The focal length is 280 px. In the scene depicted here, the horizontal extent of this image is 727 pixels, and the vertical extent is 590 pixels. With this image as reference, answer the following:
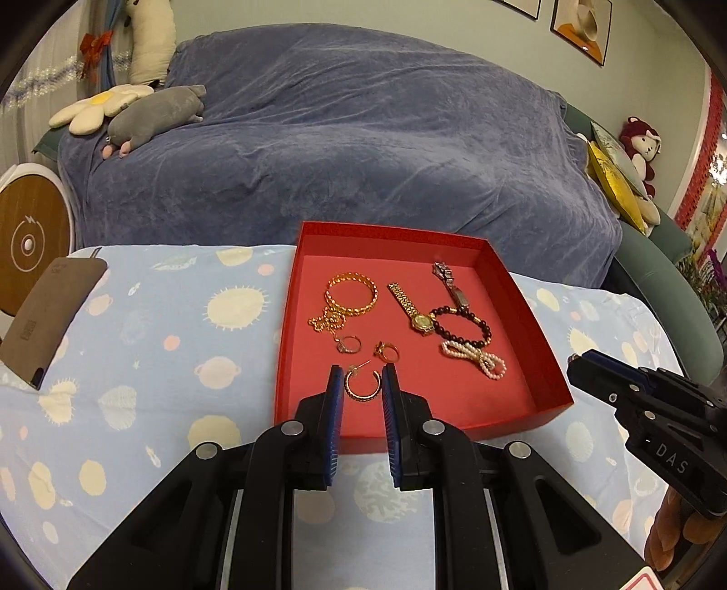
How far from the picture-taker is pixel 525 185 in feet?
2.53

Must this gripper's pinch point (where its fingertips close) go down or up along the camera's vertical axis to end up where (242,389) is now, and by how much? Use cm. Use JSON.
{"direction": "down", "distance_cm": 3.5}

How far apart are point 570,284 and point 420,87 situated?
97.7cm

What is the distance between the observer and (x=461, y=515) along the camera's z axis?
0.05 metres

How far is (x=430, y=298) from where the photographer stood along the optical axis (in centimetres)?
32.2

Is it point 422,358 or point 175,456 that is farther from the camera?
point 422,358

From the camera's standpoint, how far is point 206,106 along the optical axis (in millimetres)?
850

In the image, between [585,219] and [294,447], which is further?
[585,219]

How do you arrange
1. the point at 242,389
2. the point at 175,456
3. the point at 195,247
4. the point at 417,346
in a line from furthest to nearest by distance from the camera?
the point at 195,247 > the point at 417,346 > the point at 242,389 > the point at 175,456

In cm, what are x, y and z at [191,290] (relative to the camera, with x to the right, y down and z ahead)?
(-19.5, -1.6, 27.3)

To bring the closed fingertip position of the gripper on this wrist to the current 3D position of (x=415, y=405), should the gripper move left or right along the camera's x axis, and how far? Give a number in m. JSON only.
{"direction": "right", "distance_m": 0.018}

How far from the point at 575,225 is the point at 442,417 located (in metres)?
0.97

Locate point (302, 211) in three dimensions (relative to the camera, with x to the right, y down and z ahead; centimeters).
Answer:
(-16.9, -25.2, 71.6)

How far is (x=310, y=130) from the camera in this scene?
2.547 feet

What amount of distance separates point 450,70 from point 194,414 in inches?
55.49

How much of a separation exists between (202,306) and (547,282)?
49.4 cm

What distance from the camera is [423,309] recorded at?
0.31m

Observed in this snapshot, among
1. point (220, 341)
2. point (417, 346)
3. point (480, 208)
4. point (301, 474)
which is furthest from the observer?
point (480, 208)

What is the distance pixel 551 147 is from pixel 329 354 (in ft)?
4.58

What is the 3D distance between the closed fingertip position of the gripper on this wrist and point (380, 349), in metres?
0.13

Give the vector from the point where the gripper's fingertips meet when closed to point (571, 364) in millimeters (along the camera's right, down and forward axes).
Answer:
(126, 1, 5)

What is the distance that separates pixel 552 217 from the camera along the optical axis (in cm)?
76.7

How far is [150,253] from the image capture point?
0.30m

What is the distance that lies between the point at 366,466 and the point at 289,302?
146 mm

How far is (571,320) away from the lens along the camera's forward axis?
0.34 meters

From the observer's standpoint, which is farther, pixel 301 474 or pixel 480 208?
pixel 480 208

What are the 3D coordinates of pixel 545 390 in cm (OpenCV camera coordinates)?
(17.5, 8.3, 22.4)
